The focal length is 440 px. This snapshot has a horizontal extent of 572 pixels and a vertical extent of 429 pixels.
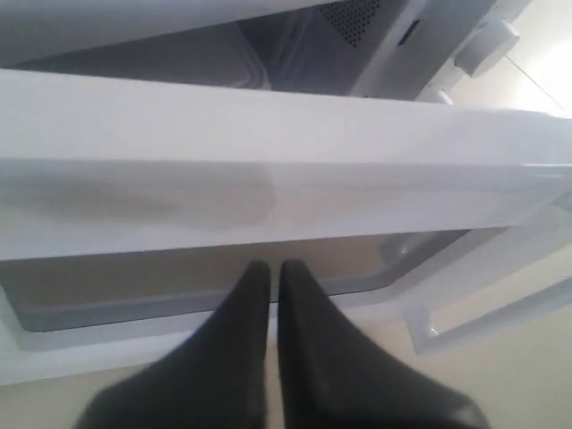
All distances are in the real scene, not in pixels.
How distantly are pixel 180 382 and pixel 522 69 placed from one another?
81.5cm

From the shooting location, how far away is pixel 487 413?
37.4 centimetres

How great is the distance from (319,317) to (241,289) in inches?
0.81

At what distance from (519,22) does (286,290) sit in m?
0.91

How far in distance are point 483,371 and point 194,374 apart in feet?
1.31

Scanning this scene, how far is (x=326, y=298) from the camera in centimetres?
9.4

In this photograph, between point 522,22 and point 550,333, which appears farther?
point 522,22

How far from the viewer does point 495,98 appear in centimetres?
65.2

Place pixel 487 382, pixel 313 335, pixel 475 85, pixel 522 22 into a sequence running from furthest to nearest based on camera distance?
pixel 522 22 → pixel 475 85 → pixel 487 382 → pixel 313 335

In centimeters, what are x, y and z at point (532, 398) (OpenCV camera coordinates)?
(22.0, 18.0, 39.3)

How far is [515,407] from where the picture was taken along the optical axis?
383 millimetres

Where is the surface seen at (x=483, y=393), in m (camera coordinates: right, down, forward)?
(0.172, 0.171, 0.382)

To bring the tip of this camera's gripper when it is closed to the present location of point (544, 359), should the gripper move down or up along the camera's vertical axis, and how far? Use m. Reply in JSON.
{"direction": "down", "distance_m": 0.124}

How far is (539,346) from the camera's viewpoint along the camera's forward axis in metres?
0.43

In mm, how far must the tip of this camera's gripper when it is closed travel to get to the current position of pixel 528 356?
392

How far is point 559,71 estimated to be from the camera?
76.1 centimetres

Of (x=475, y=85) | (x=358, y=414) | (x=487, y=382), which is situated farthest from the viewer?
(x=475, y=85)

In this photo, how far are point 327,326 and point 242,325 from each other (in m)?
0.02

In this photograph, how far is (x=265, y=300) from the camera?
0.09 m

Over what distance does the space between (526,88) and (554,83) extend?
3.11 inches

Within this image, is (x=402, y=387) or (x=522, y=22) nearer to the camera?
(x=402, y=387)

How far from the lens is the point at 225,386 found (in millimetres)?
60

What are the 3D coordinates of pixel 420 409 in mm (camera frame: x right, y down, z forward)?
(16, 25, 52)

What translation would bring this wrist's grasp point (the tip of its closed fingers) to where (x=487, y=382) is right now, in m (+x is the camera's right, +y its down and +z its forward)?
(0.176, 0.132, 0.270)

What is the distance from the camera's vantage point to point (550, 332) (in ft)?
1.44

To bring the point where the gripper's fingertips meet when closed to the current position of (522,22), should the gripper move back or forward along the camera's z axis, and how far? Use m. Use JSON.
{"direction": "forward", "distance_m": 0.710}
